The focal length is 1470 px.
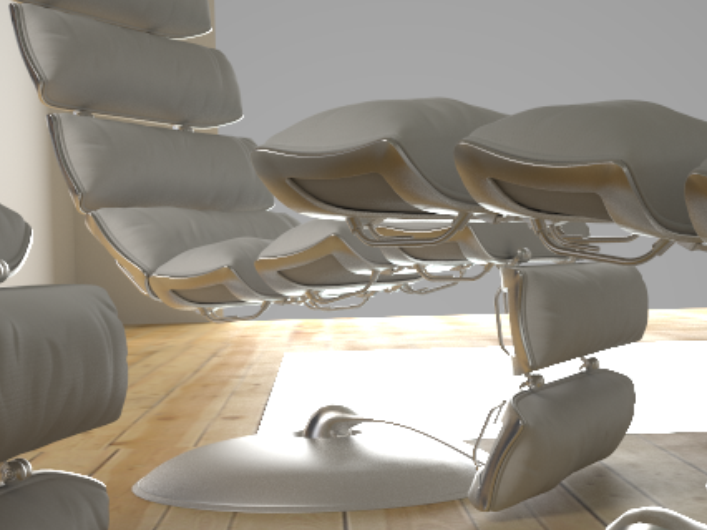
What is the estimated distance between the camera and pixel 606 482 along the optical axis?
2.00 metres

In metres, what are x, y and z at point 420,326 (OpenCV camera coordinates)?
(0.30, 0.27, 6.50)

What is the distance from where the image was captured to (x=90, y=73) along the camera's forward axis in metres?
2.03

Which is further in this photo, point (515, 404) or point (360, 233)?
point (515, 404)

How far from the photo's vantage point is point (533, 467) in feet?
5.67

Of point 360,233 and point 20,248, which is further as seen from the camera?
point 20,248

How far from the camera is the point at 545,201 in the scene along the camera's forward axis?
37.7 inches

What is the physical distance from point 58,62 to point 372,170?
42.6 inches

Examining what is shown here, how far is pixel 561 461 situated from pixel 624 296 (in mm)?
305

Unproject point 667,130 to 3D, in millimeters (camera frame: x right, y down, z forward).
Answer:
(209, -89, 970)

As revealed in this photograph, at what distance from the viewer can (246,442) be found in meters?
2.08

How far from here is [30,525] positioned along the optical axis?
3.69 feet

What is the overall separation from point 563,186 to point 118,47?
50.7 inches

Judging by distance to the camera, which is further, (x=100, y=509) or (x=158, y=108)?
(x=158, y=108)

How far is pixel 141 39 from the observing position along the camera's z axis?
7.16 feet

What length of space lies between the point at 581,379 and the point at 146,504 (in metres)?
0.62

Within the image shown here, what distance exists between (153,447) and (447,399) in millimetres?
871

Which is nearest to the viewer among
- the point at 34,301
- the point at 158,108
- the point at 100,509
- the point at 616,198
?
the point at 616,198

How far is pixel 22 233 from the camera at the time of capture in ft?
4.22

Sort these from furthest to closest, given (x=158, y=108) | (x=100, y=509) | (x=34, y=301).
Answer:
(x=158, y=108), (x=100, y=509), (x=34, y=301)

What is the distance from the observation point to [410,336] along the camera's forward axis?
5.73m

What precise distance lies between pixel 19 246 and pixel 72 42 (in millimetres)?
785

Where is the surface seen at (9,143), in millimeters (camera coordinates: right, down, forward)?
(-1387, -488, 5994)
